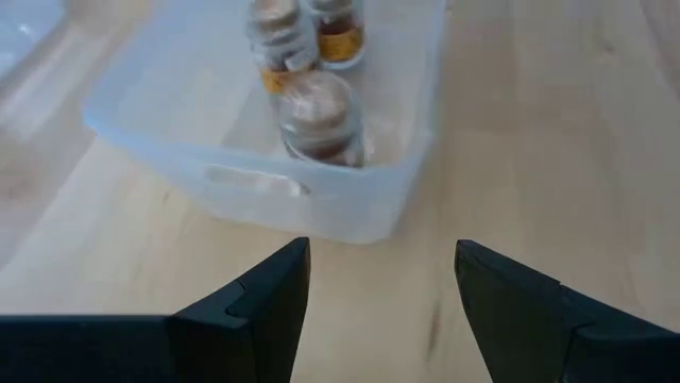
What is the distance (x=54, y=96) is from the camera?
26.4 cm

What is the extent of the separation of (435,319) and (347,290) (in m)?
0.04

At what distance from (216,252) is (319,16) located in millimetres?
154

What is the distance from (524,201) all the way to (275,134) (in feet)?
0.51

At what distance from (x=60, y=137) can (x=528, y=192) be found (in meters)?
0.31

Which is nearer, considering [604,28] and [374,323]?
[374,323]

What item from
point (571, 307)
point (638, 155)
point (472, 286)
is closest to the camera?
point (571, 307)

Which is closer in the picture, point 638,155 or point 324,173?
point 324,173

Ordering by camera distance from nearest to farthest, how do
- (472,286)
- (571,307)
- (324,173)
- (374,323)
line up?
(571,307), (472,286), (324,173), (374,323)

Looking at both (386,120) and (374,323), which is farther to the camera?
(386,120)

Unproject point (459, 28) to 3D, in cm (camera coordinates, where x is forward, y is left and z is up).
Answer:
(26.5, -9.0, 12.9)

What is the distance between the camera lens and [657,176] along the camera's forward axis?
0.19 metres

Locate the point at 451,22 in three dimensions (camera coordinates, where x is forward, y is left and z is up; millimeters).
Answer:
(269, -85, 136)

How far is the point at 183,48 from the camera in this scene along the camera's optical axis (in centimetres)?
28.0

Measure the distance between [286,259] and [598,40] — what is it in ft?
0.94

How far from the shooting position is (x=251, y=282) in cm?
7.4

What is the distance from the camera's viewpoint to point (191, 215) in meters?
0.20

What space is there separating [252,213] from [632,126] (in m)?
0.23

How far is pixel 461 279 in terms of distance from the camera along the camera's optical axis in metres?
0.10

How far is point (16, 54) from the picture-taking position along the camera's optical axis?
289 mm

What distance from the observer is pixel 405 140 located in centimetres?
21.5

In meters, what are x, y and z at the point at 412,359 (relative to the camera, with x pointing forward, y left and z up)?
(0.155, -0.032, -0.074)

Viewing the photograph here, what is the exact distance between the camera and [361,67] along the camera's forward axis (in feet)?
0.82
